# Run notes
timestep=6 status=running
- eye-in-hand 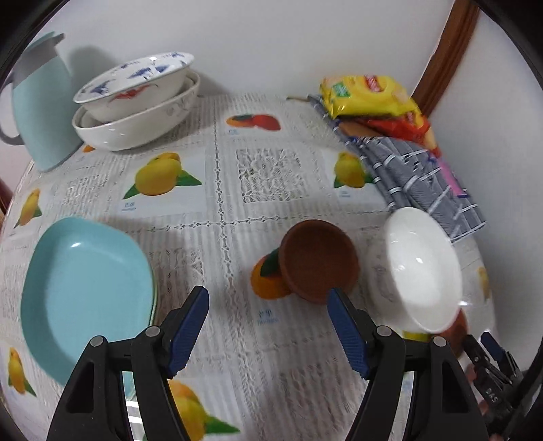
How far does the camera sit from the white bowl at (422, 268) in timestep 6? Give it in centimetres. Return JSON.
{"estimate_cm": 18.2}
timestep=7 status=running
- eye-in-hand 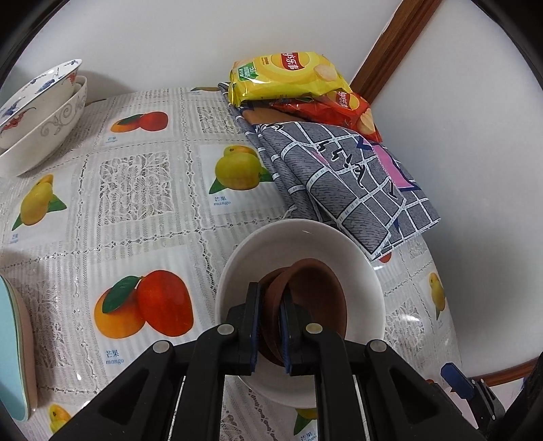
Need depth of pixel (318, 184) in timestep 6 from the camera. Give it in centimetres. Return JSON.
{"estimate_cm": 24.1}
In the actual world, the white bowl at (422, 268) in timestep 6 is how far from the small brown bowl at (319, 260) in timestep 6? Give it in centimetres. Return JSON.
{"estimate_cm": 12.7}
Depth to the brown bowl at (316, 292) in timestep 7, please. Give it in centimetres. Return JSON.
{"estimate_cm": 13.0}
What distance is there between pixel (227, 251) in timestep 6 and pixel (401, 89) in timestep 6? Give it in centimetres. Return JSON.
{"estimate_cm": 40.8}
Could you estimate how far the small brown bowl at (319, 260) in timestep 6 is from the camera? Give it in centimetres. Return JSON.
{"estimate_cm": 17.9}
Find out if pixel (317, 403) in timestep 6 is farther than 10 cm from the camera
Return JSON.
{"estimate": true}
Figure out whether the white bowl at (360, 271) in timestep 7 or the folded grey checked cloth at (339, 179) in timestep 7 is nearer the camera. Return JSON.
{"estimate": "white bowl"}
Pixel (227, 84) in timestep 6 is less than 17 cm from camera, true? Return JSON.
{"estimate": false}
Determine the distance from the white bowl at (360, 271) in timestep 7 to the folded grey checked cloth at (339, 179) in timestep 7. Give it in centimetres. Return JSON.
{"estimate_cm": 8.7}
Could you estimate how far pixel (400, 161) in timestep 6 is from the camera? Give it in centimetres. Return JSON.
{"estimate_cm": 22.3}
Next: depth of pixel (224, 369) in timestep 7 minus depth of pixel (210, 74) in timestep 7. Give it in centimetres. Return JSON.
{"estimate_cm": -22.8}
